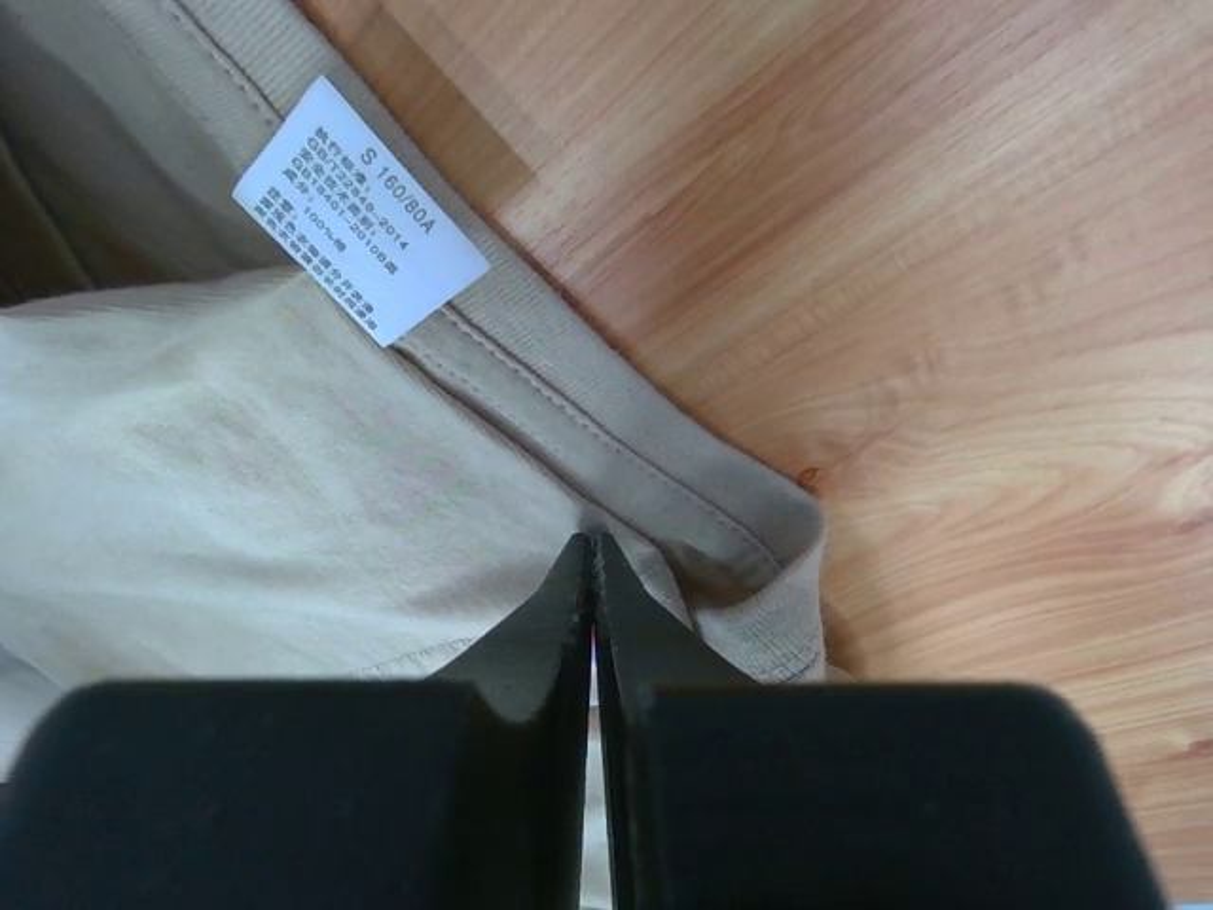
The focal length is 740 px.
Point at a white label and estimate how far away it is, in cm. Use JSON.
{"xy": [326, 188], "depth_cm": 10.0}
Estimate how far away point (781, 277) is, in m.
0.107
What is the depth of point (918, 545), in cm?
13.7
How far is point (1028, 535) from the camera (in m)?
0.130
